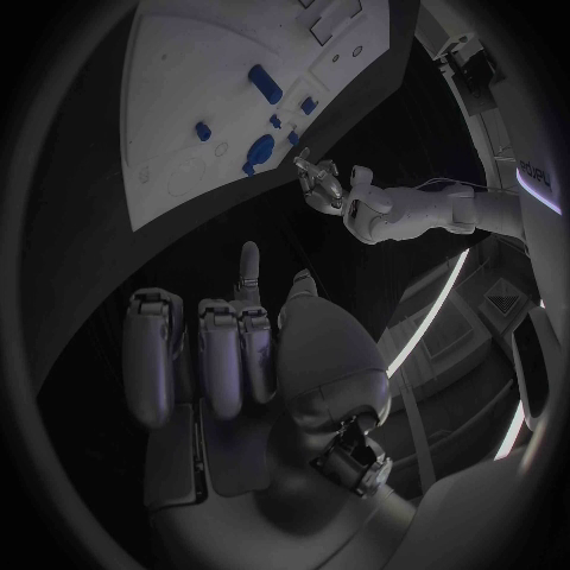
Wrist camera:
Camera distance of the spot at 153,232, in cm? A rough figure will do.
22
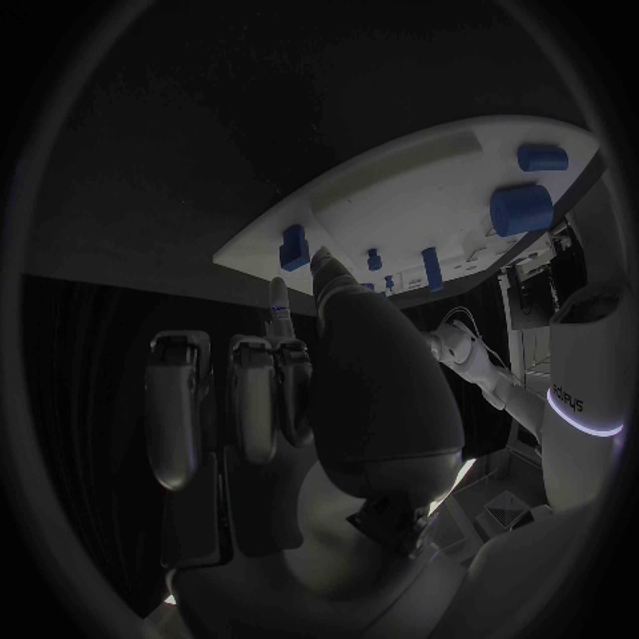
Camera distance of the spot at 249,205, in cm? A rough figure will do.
12
